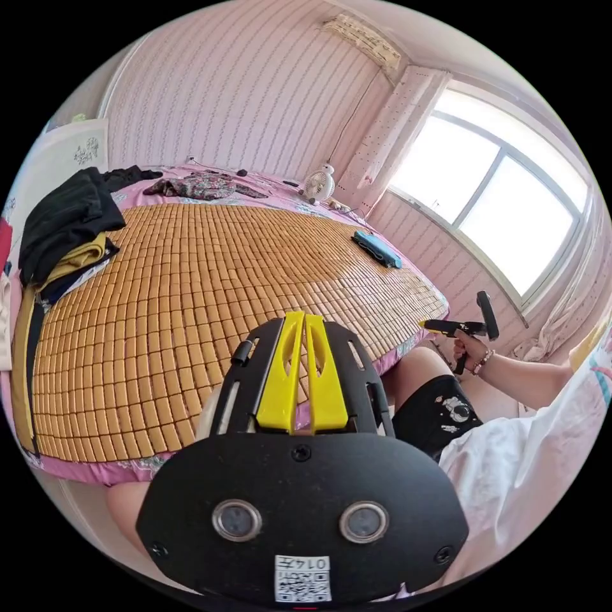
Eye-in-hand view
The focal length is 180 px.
- distance from the surface at x=186, y=305 to the surface at x=155, y=298: 78 mm
- lens-to-surface at x=343, y=392 distance: 71 mm
- depth separation the surface at x=449, y=398 to the surface at x=182, y=261: 91 mm
